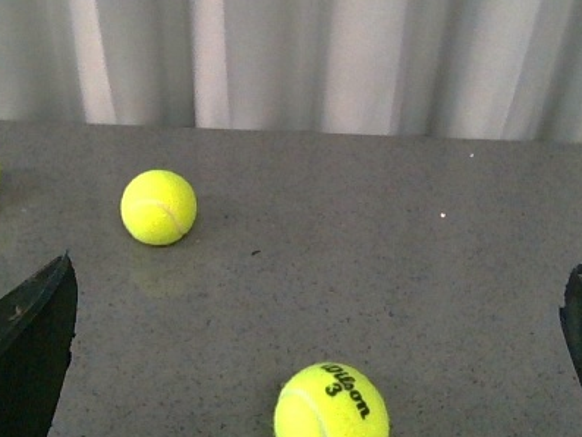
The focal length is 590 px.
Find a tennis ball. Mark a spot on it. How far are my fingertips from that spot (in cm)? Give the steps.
Where the fingertips would meet: at (309, 277), depth ≈ 10.0 cm
Tennis ball: at (332, 426), depth ≈ 31.5 cm
Ahead = object depth - fingertip depth = 31.5 - 10.0 = 21.5 cm
Right of the fingertips ≈ 2.9 cm
Down from the fingertips ≈ 12.9 cm
Total distance = √(ahead² + right² + down²) = √(21.5² + 2.9² + 12.9²) = 25.2 cm
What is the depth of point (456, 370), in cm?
41.9
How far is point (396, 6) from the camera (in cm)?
64.0
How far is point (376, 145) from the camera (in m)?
0.699
